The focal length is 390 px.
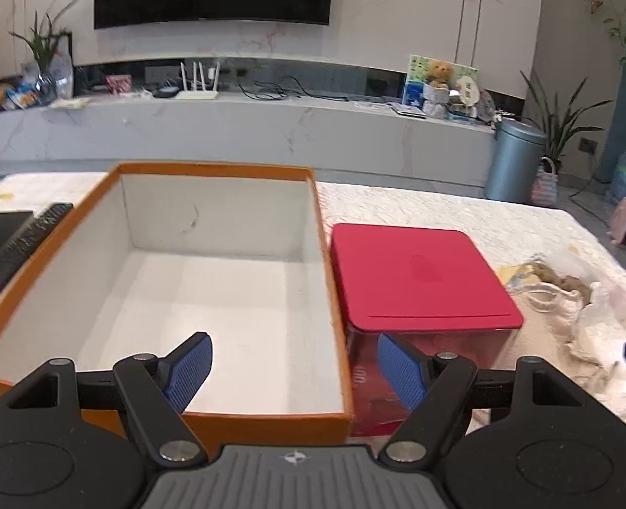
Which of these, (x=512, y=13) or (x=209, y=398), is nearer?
(x=209, y=398)

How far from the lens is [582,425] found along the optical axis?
0.194 ft

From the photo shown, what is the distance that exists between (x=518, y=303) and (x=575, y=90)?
7.253 feet

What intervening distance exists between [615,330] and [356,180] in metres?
1.479

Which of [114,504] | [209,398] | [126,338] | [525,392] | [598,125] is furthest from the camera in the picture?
[598,125]

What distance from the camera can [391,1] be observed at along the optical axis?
5.114ft

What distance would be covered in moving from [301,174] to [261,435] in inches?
10.92

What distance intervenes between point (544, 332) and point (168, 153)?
68.80 inches

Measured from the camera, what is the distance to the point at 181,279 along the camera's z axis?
39.6 centimetres

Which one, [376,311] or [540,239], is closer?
[376,311]

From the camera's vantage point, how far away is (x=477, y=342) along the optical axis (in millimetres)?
231

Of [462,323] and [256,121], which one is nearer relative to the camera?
[462,323]

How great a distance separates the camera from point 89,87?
170.0 cm

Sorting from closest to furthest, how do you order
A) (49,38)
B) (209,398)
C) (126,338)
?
1. (209,398)
2. (126,338)
3. (49,38)

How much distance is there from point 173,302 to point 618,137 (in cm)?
283.6

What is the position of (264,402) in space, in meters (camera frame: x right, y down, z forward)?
(-0.037, 0.116, 0.287)

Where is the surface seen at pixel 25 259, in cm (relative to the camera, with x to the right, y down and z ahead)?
(-35.7, 0.8, 38.7)

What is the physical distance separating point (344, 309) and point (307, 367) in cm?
10.5

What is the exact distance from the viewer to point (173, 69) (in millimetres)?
1695

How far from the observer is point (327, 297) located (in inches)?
9.59

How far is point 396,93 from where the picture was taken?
184.1cm

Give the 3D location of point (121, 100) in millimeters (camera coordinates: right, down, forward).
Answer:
(-909, -734, 1593)

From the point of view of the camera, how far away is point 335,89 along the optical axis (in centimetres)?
182.3
